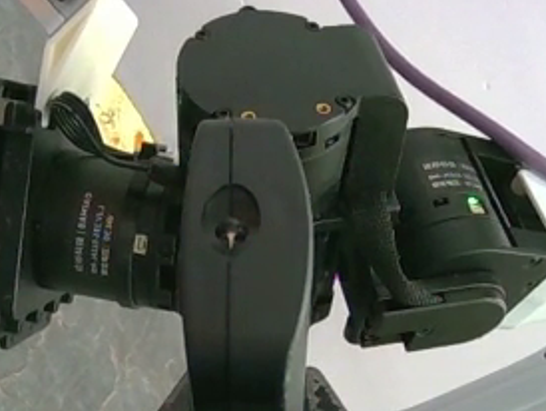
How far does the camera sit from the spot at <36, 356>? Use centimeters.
around 47.7 centimeters
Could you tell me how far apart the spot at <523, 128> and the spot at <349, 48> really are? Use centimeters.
around 62.6 centimeters
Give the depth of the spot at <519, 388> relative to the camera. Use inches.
around 18.9 inches
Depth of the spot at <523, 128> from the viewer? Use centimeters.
around 82.1 centimeters
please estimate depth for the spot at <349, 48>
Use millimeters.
around 241 millimeters
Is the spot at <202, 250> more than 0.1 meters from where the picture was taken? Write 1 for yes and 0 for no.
0
